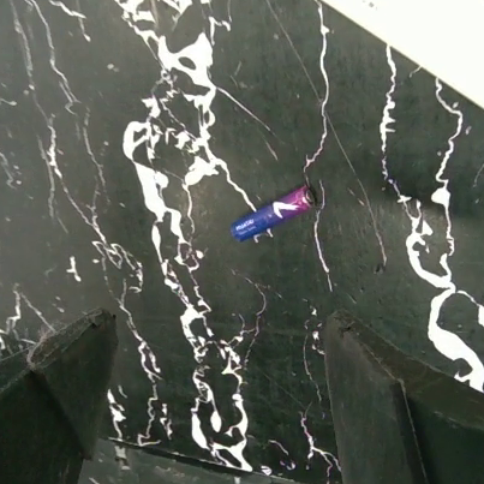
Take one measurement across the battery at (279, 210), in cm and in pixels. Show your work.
Real size ~ 4.3 cm
Opposite edges: (231, 235), (310, 195)
Apparent size = sqrt((310 - 231)**2 + (235 - 195)**2) = 89 px
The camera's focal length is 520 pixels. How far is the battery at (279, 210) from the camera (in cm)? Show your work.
Distance from the camera = focal length * real size / apparent size = 520 * 4.3 / 89 = 25.1 cm
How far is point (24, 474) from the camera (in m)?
0.088
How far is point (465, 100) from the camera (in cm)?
19.7
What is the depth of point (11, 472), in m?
0.082
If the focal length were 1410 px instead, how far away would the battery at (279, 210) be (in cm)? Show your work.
Distance from the camera = focal length * real size / apparent size = 1410 * 4.3 / 89 = 68.1 cm
